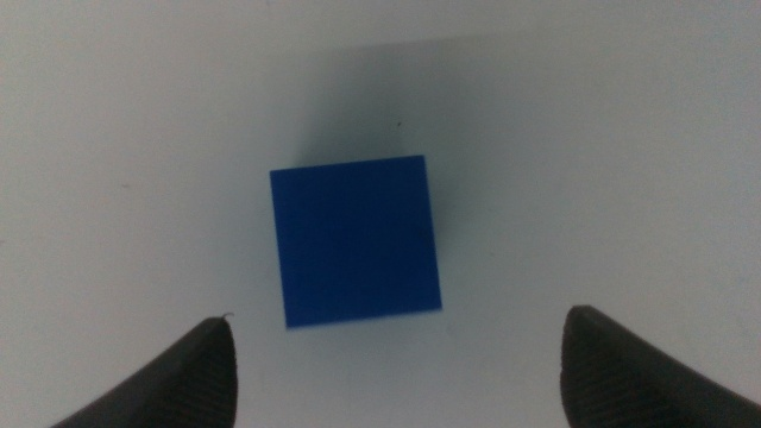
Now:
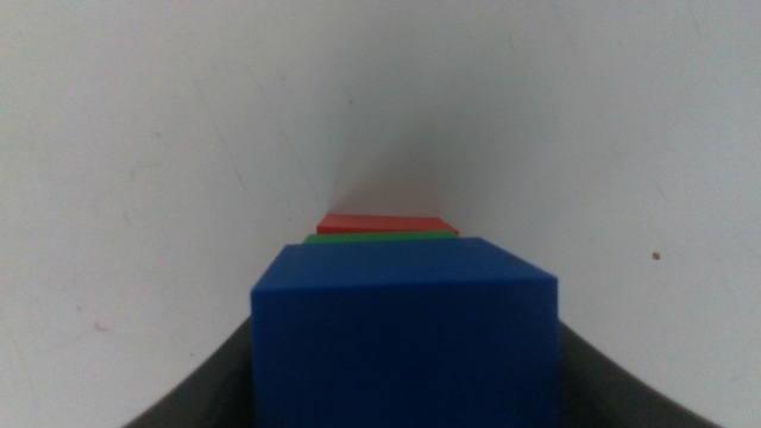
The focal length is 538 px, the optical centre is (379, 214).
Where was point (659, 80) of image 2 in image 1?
out of view
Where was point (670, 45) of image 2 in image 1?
out of view
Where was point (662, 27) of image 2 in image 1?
out of view
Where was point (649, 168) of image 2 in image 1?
out of view
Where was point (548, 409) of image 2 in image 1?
on the gripper
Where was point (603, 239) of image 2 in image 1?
out of view
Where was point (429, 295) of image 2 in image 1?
moved
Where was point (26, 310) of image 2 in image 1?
out of view
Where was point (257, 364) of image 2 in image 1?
on the gripper
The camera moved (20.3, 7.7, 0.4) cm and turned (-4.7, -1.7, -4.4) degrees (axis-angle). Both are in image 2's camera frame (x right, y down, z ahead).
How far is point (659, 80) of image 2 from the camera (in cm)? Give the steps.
In image 1: out of view, so can't triangulate
Depth: about 23.6 cm
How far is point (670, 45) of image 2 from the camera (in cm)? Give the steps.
In image 1: out of view, so can't triangulate
Depth: about 23.4 cm
